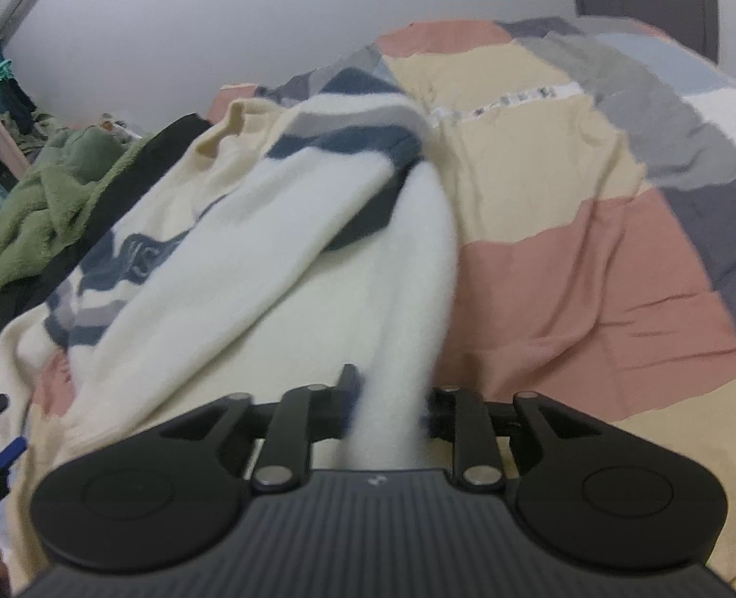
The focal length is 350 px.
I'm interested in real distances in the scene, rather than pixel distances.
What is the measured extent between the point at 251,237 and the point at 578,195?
26.3 centimetres

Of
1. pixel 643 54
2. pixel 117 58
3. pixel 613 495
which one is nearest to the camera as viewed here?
pixel 613 495

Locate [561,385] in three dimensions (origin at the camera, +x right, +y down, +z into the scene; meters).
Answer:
(0.106, 0.049, 0.171)

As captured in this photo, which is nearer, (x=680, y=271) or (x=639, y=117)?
(x=680, y=271)

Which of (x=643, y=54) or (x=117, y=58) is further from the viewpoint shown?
(x=117, y=58)

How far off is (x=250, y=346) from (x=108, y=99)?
222.4cm

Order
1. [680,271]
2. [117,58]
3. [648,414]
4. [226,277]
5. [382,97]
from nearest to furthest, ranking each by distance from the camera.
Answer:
[648,414], [680,271], [226,277], [382,97], [117,58]

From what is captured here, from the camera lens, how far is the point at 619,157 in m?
0.246

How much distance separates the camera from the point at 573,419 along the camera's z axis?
0.073 m

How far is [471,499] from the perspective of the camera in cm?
5.0

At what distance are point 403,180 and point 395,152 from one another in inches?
0.93

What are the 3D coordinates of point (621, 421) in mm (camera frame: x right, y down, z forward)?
(134, 67, 146)

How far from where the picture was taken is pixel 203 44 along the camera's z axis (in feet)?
4.313

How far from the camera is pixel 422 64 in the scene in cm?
47.2

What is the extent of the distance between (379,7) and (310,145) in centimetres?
155.5

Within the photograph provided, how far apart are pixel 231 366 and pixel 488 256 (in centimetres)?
18.9

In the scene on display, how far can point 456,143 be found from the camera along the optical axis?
0.319 m

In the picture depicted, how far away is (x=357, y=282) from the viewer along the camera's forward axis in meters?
0.233

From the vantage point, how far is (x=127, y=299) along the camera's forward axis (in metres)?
0.315

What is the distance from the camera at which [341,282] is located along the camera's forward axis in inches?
9.37

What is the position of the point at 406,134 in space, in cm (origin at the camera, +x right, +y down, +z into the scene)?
(3.1, -13.1, 26.3)

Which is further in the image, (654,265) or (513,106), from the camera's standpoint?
(513,106)

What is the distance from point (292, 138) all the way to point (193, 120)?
1.414 feet
